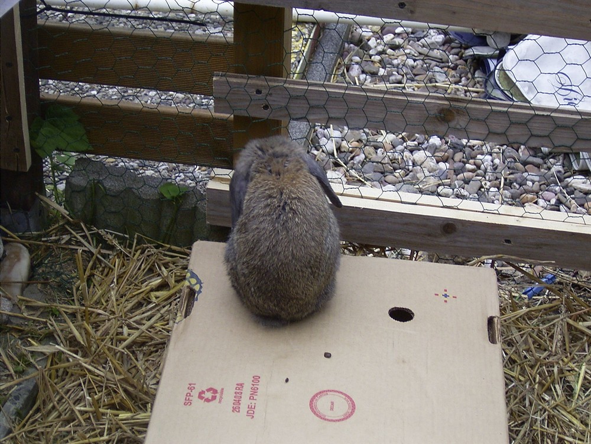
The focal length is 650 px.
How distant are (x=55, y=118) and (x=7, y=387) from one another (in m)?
1.43

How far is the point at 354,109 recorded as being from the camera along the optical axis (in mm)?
2980

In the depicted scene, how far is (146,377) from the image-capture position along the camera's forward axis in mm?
3033

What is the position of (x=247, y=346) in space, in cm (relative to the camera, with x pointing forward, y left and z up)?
(248, 18, -47)

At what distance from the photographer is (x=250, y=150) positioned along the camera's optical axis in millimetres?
2807

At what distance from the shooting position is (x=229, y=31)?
5395 millimetres

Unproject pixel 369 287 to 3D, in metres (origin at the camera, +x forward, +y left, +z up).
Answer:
(2.75, -0.31, -0.28)

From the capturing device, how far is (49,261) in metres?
3.56

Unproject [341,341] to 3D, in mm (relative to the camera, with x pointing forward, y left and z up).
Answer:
(2506, -177, -461)

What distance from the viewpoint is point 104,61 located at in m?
3.38

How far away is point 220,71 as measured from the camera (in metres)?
3.14

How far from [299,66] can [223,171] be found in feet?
5.83

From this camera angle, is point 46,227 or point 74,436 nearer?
point 74,436

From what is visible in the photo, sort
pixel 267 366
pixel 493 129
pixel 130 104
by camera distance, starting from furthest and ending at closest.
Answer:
pixel 130 104, pixel 493 129, pixel 267 366

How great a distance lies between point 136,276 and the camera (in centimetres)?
352

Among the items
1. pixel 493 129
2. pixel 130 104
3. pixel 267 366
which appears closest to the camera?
pixel 267 366

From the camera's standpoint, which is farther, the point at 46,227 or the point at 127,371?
the point at 46,227

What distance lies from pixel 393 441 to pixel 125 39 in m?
2.35

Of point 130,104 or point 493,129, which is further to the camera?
point 130,104

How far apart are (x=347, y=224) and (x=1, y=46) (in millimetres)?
1923

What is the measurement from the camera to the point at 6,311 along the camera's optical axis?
326 cm

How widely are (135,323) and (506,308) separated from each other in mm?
1911

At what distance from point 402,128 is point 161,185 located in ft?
4.63
